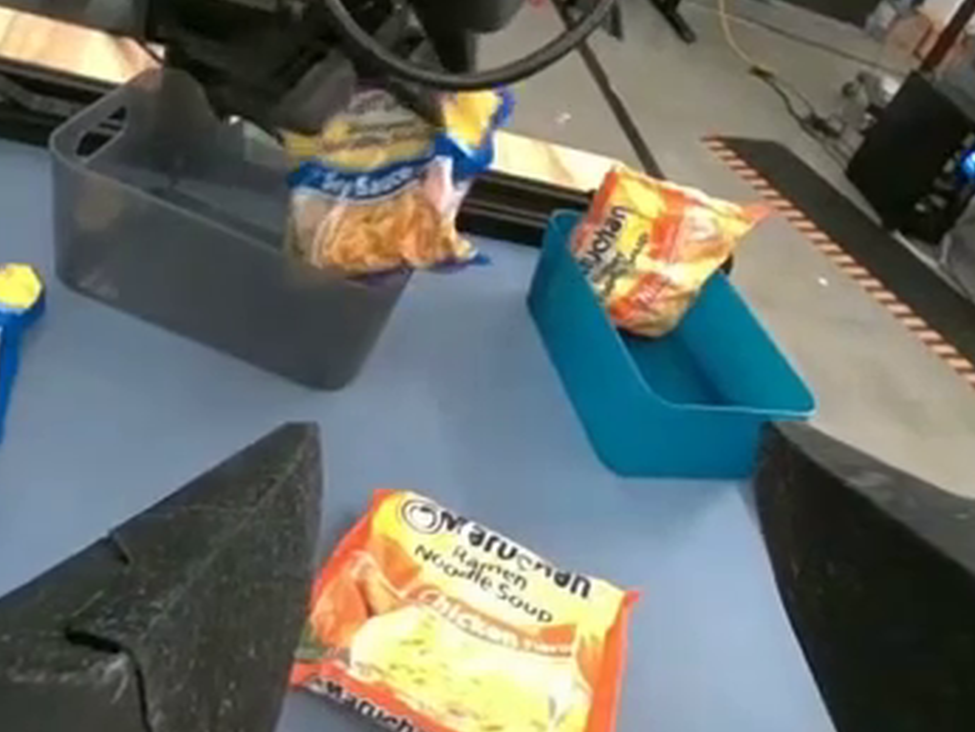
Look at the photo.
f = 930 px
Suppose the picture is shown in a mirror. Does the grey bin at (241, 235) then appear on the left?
no
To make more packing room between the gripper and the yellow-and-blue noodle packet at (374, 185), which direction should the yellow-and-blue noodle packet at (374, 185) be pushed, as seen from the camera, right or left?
left
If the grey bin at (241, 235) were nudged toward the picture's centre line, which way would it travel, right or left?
right
